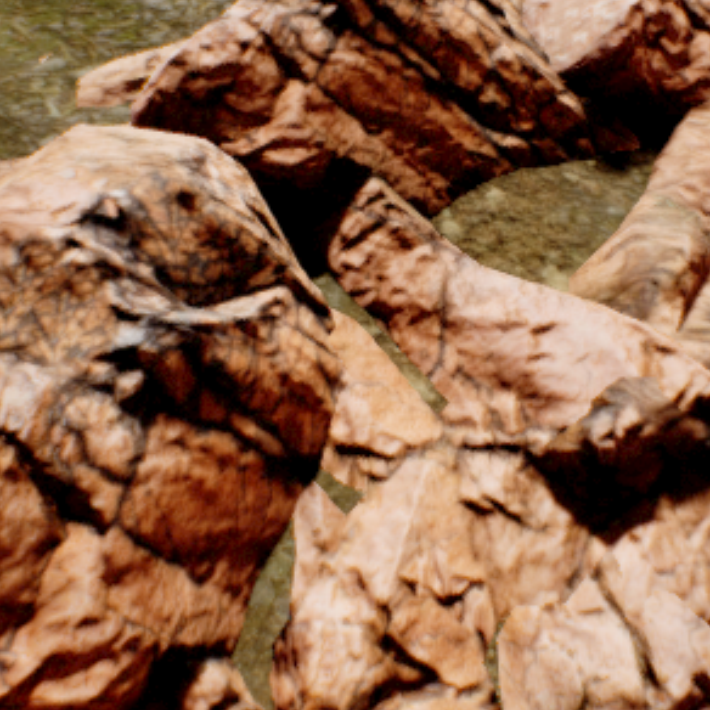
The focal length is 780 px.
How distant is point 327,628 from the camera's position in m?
19.0

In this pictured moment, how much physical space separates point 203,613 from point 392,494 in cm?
548

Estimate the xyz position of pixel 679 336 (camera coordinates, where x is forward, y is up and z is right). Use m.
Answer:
(22.71, 0.59, 9.76)

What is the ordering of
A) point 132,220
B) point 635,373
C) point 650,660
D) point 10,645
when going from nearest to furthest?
point 10,645
point 650,660
point 132,220
point 635,373

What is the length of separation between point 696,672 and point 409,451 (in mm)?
8579

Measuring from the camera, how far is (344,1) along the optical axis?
87.7 ft

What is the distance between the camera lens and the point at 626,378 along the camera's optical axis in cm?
2153

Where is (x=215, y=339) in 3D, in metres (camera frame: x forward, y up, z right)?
(19.39, 0.50, -3.31)

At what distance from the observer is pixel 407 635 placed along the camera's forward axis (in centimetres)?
1884

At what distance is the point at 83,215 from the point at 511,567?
13.9m

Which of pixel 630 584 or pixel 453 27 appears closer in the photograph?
pixel 630 584

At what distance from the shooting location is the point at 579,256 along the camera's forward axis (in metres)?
26.8

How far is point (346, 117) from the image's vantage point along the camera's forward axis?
26.4 metres

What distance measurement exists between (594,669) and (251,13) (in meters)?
23.5

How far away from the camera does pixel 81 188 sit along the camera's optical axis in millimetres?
20480

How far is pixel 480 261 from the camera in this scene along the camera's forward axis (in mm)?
26737

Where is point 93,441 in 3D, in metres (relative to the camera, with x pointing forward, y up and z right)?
(17.58, -1.68, -5.45)

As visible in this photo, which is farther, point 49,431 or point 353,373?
point 353,373

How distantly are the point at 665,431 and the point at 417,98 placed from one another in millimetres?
14625

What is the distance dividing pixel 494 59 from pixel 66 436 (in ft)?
67.9

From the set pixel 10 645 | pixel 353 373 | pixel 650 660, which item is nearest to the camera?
pixel 10 645

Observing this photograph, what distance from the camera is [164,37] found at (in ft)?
109

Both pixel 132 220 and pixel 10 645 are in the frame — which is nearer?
pixel 10 645
